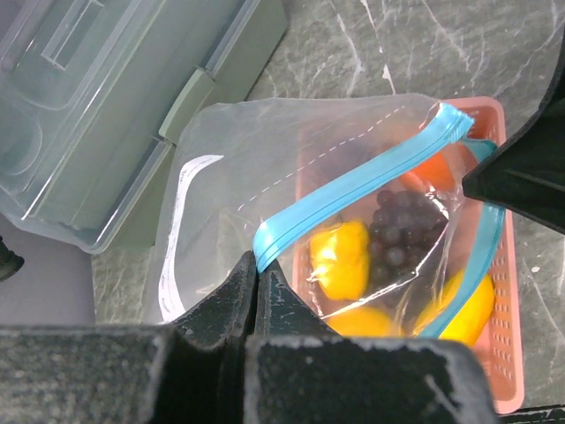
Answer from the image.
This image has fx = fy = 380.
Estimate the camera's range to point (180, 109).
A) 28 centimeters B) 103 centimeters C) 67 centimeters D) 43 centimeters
D
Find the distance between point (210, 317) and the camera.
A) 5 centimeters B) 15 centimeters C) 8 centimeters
C
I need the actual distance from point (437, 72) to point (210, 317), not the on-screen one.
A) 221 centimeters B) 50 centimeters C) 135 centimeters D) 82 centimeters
B
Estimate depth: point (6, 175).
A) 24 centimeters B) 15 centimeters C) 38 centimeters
C
